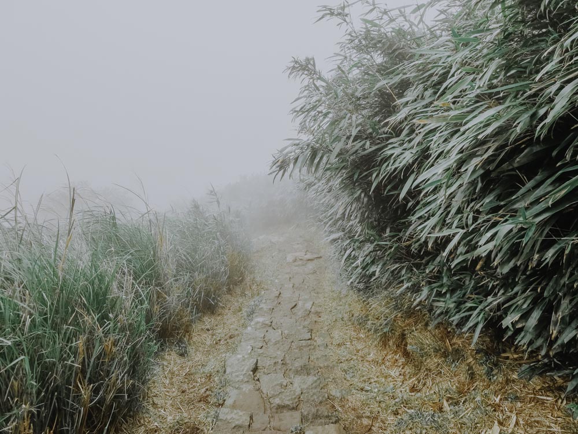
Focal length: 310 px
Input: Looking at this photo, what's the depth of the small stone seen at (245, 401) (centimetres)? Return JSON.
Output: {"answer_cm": 258.0}
